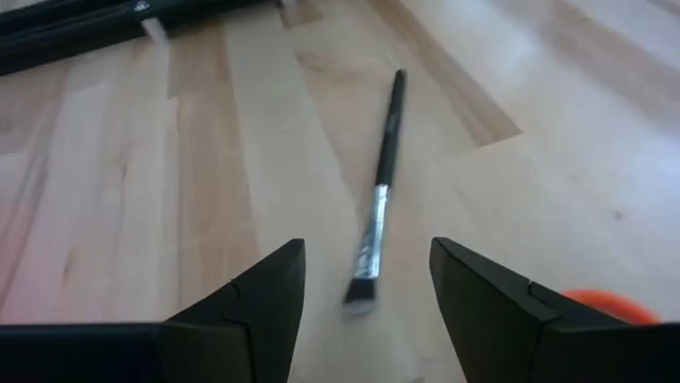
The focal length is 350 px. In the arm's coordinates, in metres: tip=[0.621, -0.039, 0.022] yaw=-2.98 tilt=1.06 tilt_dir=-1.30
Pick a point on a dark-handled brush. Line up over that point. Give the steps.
Dark-handled brush: at (359, 298)
Going straight down, the gripper lands at: (380, 284)
Error right in the image ≈ -0.008 m
Error up in the image ≈ -0.005 m
Image right, in the arm's axes = (cos(yaw), sin(yaw)) = (cos(-2.98), sin(-2.98)) = (-0.987, -0.161)
Image up, in the arm's axes = (-sin(yaw), cos(yaw)) = (0.161, -0.987)
Move = error right · image right + error up · image up = -0.008 · (-0.987, -0.161) + (-0.005) · (0.161, -0.987) = (0.007, 0.006) m
Goal = tip + move = (0.621, -0.039) + (0.007, 0.006) = (0.628, -0.033) m
Distance to move = √(0.007² + 0.006²) = 0.009 m
Lined up before the move (within 0.02 m)? 0.009 < 0.02, so yes
